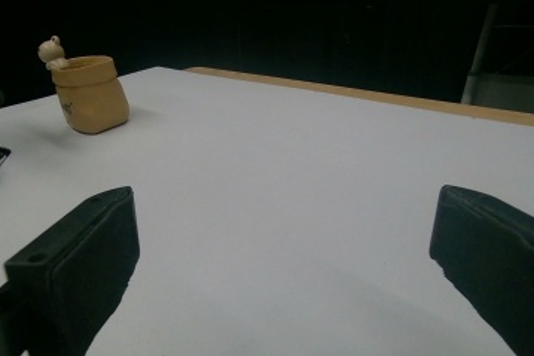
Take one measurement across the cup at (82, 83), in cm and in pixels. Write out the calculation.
Physical size ≈ 7.2 cm
Opposite edges: (57, 94), (115, 70)
Size in pixels = √((115 - 57)² + (94 - 70)²) = 63 px
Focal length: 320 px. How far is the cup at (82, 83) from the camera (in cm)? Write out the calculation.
Depth = focal length × physical size / size in pixels = 320 × 7.2 / 63 = 36.6 cm
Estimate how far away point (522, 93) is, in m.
1.40
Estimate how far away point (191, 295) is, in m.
0.18
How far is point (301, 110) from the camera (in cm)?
40.7
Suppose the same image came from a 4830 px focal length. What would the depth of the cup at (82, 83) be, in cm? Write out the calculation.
Depth = focal length × physical size / size in pixels = 4830 × 7.2 / 63 = 552.0 cm
